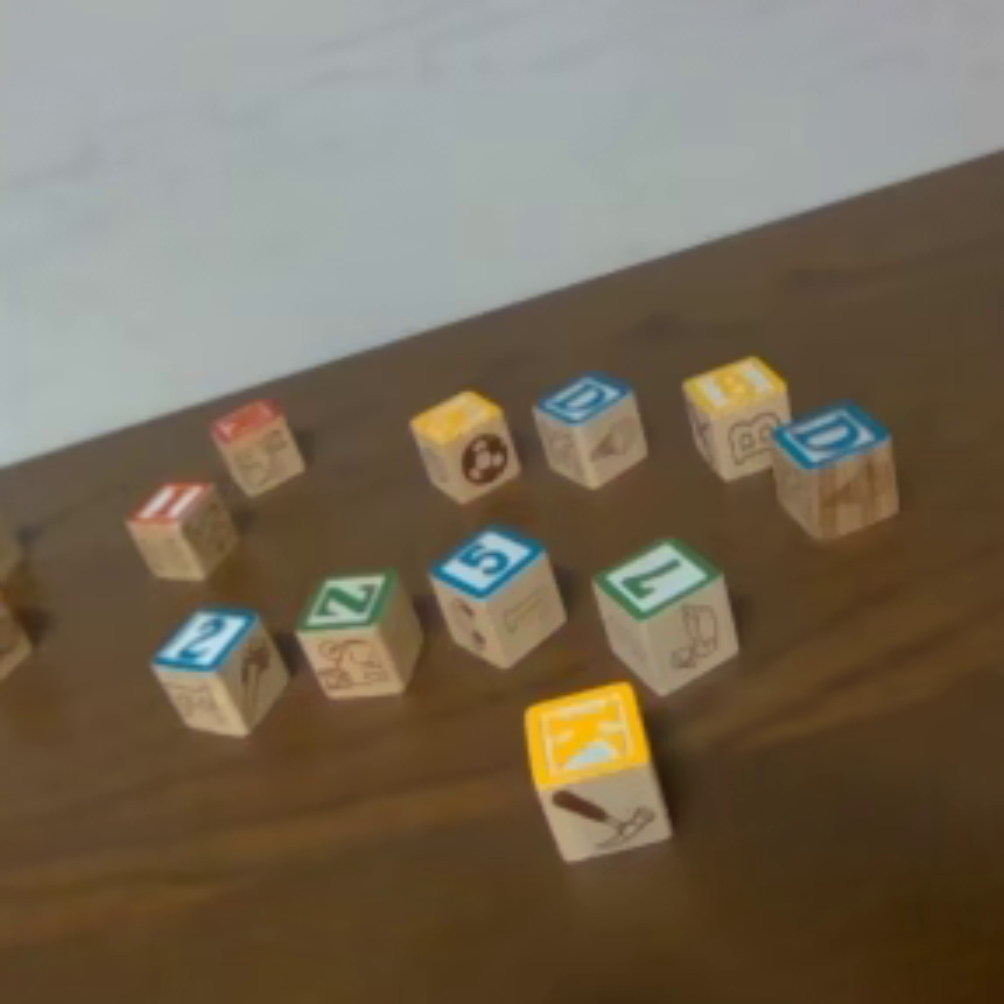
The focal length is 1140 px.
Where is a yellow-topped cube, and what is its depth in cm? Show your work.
Position in the image: (589, 764)
Edge pixels: (574, 697), (615, 853)
Span in pixels = √((615 − 574)² + (853 − 697)²) = 161 px
Real span ≈ 4.1 cm
Distance from the camera = focal length × real span / span in pixels = 1140 × 4.1 / 161 = 29.0 cm
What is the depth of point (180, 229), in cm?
58.6
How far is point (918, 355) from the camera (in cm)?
45.4
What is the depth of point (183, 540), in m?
0.467
